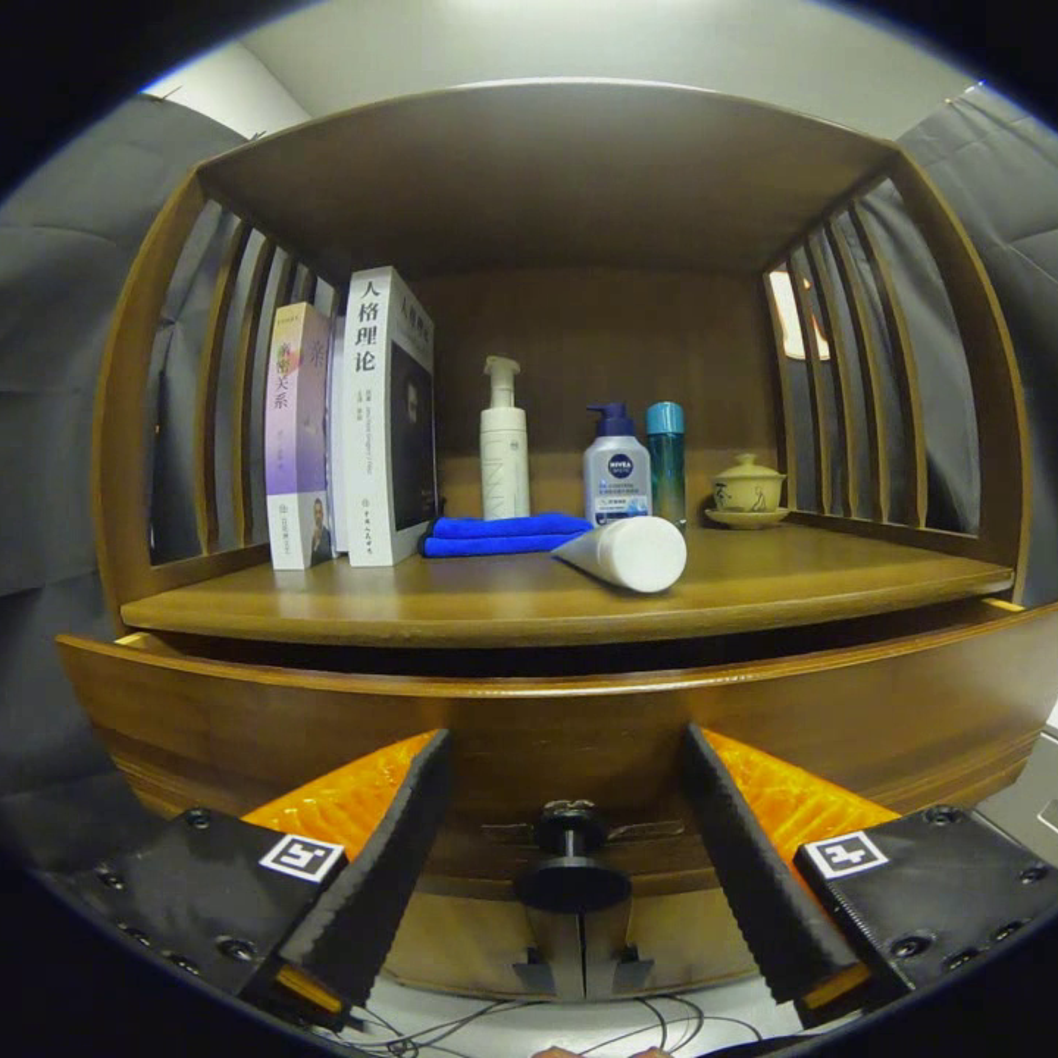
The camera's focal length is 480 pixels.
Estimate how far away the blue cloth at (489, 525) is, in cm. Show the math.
Real size ≈ 12.4 cm
Edges: (432, 527), (589, 523)
Size in pixels = √((589 - 432)² + (527 - 523)²) = 157 px
Depth = focal length · real size / size in pixels = 480 · 12.4 / 157 = 37.9 cm
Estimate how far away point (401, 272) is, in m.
0.451
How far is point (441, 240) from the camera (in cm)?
38.8
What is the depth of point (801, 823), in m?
0.080
